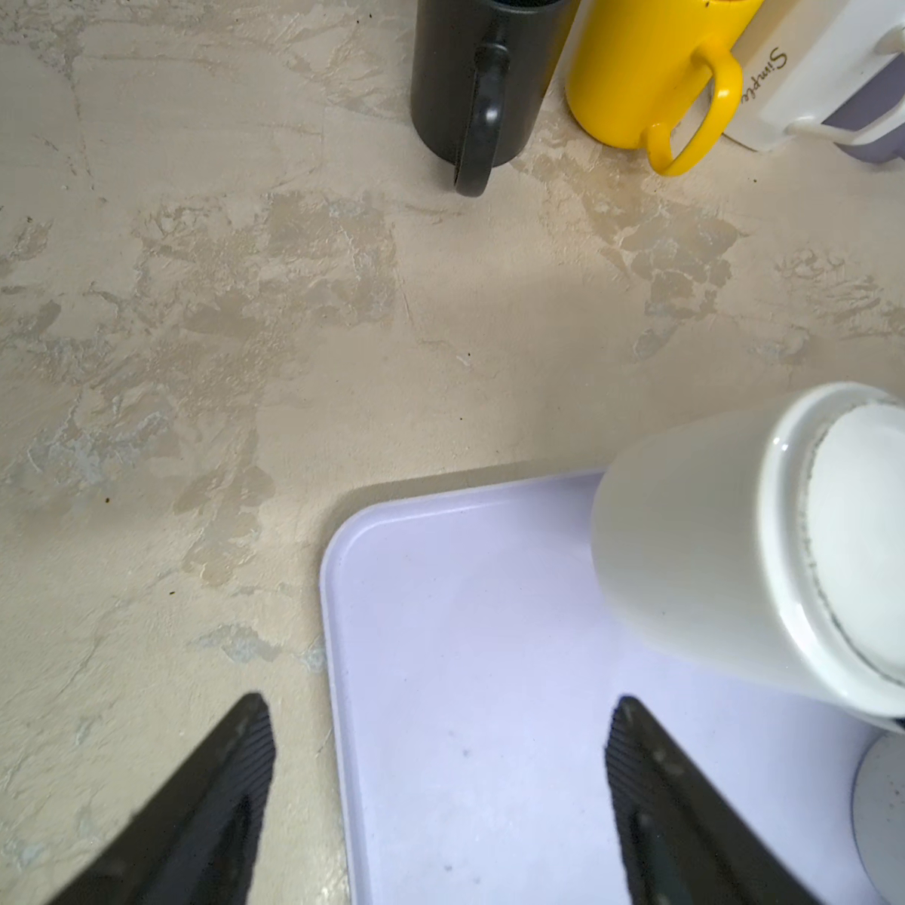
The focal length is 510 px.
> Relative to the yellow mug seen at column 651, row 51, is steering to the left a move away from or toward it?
away from
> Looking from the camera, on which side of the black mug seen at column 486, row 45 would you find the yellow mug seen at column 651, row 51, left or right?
right
